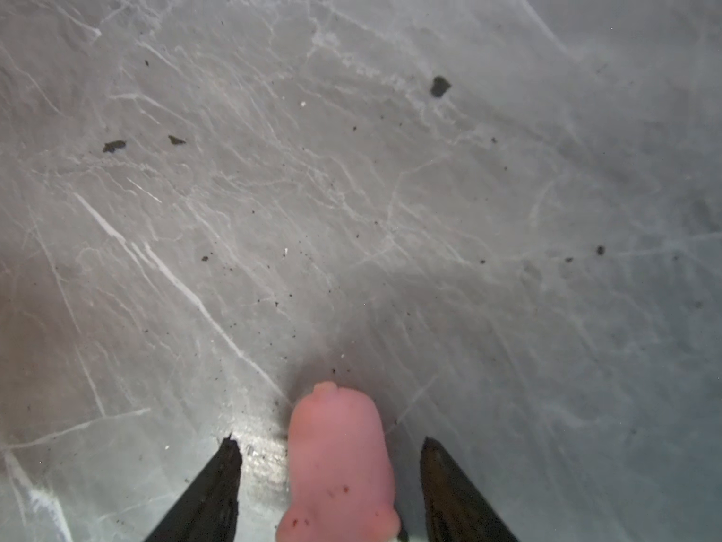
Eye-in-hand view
<question>gripper to the pink pig move?? left right up down fwd back
Use inches.</question>
<answer>right 0.1 inches, down 0.3 inches, back 0.5 inches</answer>
